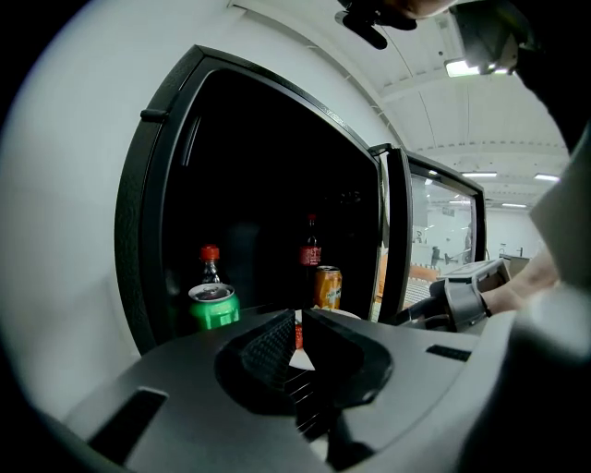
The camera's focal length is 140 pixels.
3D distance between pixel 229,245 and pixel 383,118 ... 2.694 m.
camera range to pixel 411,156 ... 0.220 m.
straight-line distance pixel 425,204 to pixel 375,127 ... 1.948 m.
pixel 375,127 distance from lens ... 1.414 m.
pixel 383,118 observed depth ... 1.561 m.
